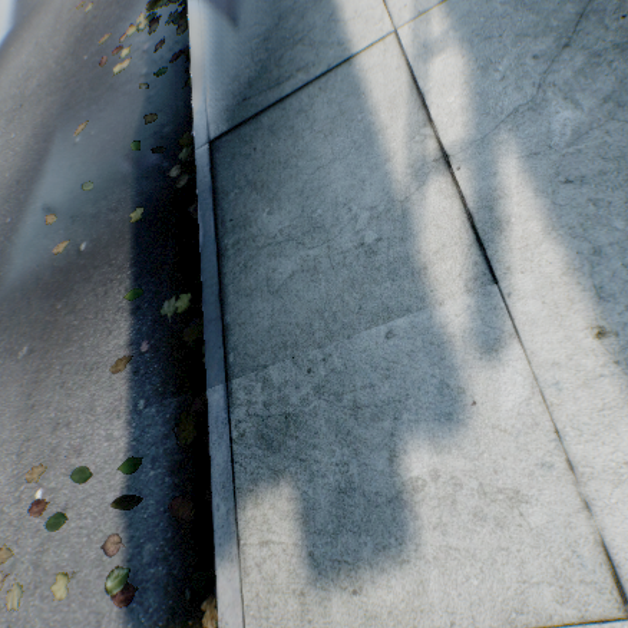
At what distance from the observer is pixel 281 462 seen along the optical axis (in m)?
1.97

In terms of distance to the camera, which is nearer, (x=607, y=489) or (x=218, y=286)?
(x=607, y=489)

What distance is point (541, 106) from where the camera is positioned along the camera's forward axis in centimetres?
209

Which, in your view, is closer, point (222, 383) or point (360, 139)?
point (222, 383)

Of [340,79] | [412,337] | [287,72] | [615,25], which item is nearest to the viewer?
[412,337]

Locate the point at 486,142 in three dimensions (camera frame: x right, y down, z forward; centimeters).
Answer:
(79, -78, 215)

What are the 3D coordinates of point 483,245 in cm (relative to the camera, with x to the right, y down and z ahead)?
(72, -28, 195)

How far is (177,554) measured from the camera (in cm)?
226

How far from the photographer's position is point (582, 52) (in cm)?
210

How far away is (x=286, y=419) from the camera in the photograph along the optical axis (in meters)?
2.05

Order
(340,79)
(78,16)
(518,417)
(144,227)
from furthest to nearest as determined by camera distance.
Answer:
(78,16) > (144,227) > (340,79) > (518,417)

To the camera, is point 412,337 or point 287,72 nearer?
point 412,337

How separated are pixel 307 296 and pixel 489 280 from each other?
85 centimetres

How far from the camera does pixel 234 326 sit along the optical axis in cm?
242

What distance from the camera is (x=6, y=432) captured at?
332cm

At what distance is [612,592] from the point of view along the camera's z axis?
4.28 ft

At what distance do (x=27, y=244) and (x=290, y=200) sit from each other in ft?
9.81

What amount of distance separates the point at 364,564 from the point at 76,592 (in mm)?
1806

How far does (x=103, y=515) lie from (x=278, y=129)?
2.51 metres

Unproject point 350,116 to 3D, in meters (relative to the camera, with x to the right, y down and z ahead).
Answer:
(0.21, -1.10, 2.64)

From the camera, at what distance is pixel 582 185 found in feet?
6.08

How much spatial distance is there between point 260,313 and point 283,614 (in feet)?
4.42

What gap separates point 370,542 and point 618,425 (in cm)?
95
